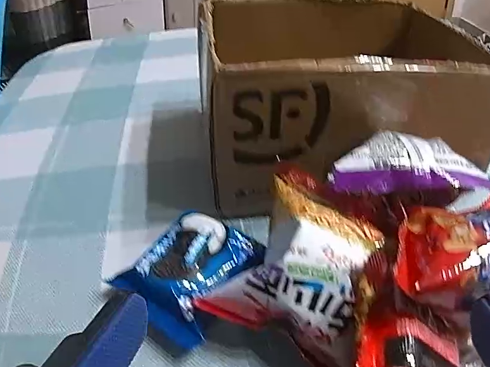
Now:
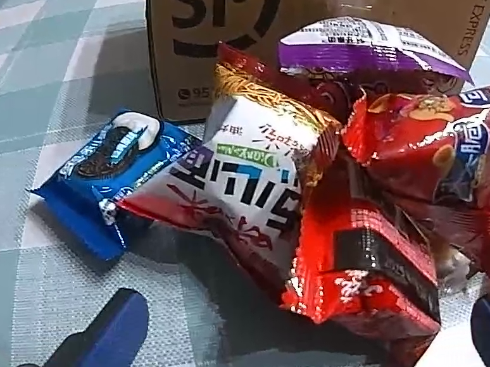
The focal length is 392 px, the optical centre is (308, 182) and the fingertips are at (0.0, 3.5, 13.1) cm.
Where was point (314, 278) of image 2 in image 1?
out of view
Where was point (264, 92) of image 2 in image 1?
[321, 211]
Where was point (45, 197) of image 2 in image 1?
[122, 289]
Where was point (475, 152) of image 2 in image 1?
out of view
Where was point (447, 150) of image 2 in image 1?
[471, 276]
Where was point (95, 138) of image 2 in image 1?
[165, 236]
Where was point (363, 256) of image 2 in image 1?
[406, 357]
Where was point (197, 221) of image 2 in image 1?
[267, 321]
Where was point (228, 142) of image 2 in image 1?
[296, 263]
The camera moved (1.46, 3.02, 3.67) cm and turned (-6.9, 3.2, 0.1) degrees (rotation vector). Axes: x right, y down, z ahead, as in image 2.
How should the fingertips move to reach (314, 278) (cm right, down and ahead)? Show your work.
In image 1: out of view, so can't triangulate
Depth ≈ 11.3 cm
Right of the camera = (x - centre x) * depth / focal length = (314 - 308) * 11.3 / 392 = 0.2 cm
Down from the camera = (y - centre y) * depth / focal length = (278 - 182) * 11.3 / 392 = 2.8 cm
Offset = (right, down, depth) - fingertips = (0.2, 2.8, 11.3) - (0.0, 3.5, 13.1) = (0.2, -0.7, -1.8) cm
If I closed now, would that point be between the fingertips? maybe
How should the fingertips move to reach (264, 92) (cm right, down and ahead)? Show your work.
In image 1: (321, 211)
Lens distortion: small
Corrected for the turn = (321, 211) rotated by (6.9, -3.2, -0.1) degrees = (299, 164)
Parallax in y = 164 - 92 = 72 px
Pixels from centre = 164 - 182 = -18 px
Depth = (focal length * move down - pixels from centre * move ahead) / parallax = (392 * 3.02 - (-18) * 3.67) / 72 = (1183.84 - (-66.06)) / 72 = 1249.9 / 72 = 17.4 cm
Right of the camera = (x - centre x) * depth / focal length = (264 - 308) * 17.4 / 392 = -2.0 cm
Down from the camera = (y - centre y) * depth / focal length = (92 - 182) * 17.4 / 392 = -4.0 cm
Offset = (right, down, depth) - fingertips = (-2.0, -4.0, 17.4) - (0.0, 3.5, 13.1) = (-2.0, -7.5, 4.3) cm
If I closed now, would that point be between the fingertips? no
